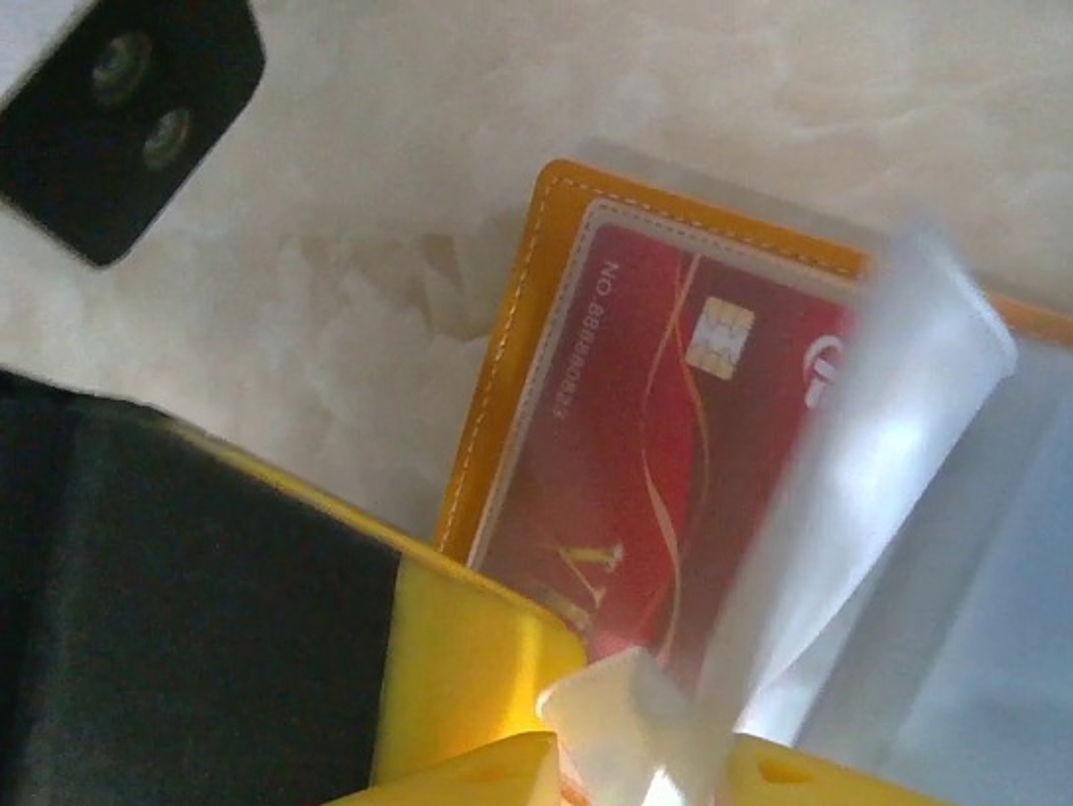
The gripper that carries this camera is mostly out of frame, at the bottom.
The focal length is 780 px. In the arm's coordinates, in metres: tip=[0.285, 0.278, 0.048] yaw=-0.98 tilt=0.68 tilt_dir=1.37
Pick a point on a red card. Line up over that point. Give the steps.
Red card: pixel (684, 373)
Going straight down, the gripper lands at: (640, 771)
Gap right in the picture ~ -0.008 m (measured in the arm's xy plane; from this camera angle, the point appears right of the landing spot)
Gap up in the picture ~ 0.054 m
Picture right, in the arm's axes = (cos(yaw), sin(yaw)) = (cos(-0.98), sin(-0.98)) = (0.557, -0.830)
Picture up, in the arm's axes = (-sin(yaw), cos(yaw)) = (0.830, 0.557)
Move = gap right * picture right + gap up * picture up = -0.008 * (0.557, -0.830) + 0.054 * (0.830, 0.557) = (0.040, 0.037) m
Goal = tip + move = (0.285, 0.278) + (0.040, 0.037) = (0.325, 0.315) m
Distance to move = sqrt(0.040**2 + 0.037**2) = 0.054 m
Lined up before the move (within 0.02 m)? 0.054 >= 0.02, so no
